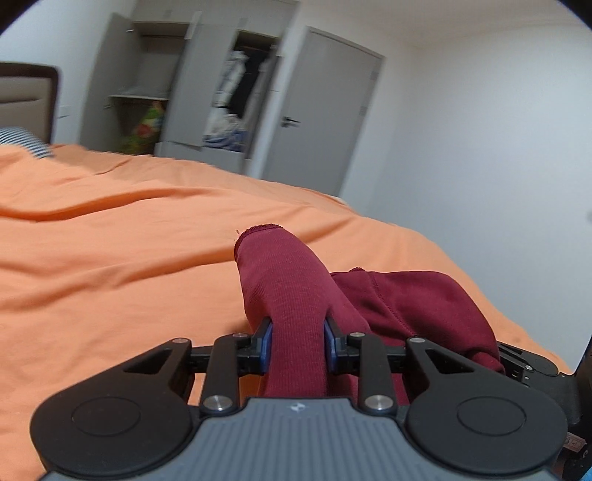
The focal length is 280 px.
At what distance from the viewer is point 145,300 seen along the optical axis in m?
0.293

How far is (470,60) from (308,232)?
225.0 centimetres

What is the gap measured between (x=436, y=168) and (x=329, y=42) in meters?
1.656

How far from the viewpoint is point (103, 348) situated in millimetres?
205

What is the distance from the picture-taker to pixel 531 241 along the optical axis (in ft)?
3.576

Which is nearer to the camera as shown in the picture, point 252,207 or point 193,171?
point 252,207

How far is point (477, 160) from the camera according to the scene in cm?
153.7

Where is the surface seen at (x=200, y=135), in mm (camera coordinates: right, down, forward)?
(-942, -1117, 2371)

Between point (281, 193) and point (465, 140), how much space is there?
146.4cm

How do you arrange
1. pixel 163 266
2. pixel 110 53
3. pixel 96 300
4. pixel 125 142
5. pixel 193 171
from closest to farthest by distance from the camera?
pixel 96 300
pixel 163 266
pixel 193 171
pixel 110 53
pixel 125 142

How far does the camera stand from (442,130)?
190.6 cm

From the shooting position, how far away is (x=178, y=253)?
383 mm

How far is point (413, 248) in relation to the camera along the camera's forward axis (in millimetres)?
741

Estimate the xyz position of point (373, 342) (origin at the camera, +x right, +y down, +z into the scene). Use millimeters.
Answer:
(27, 33, 94)

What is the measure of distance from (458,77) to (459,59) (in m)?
0.224

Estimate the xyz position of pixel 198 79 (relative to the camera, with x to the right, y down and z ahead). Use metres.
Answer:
(-0.951, -1.639, 2.131)

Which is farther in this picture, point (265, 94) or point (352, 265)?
point (265, 94)

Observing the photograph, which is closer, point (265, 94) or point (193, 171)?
point (193, 171)

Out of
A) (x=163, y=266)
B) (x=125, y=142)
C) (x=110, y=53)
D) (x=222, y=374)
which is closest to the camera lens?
(x=222, y=374)

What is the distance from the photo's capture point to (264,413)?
0.188 feet

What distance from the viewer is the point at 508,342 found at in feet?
1.370

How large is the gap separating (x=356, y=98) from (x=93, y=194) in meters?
2.716

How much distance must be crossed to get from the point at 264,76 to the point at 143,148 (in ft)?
4.619
